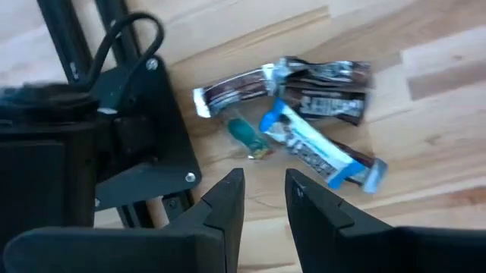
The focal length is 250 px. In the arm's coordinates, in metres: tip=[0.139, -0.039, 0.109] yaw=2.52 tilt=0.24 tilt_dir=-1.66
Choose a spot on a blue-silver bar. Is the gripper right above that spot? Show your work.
Blue-silver bar: at (323, 153)
Going straight down, the gripper lands at: (272, 139)
Error right in the picture ≈ 0.042 m
Error up in the picture ≈ -0.008 m
Picture right, in the arm's axes = (cos(yaw), sin(yaw)) = (cos(2.52), sin(2.52)) = (-0.813, 0.582)
Picture up, in the arm's axes = (-sin(yaw), cos(yaw)) = (-0.582, -0.813)
Move = error right · picture right + error up · picture up = 0.042 · (-0.813, 0.582) + (-0.008) · (-0.582, -0.813) = (-0.029, 0.031) m
Target = tip + move = (0.139, -0.039) + (-0.029, 0.031) = (0.110, -0.008) m
Distance to move = √((-0.029)² + 0.031²) = 0.042 m
Lined up (within 0.02 m)? 0.042 ≥ 0.02, so no
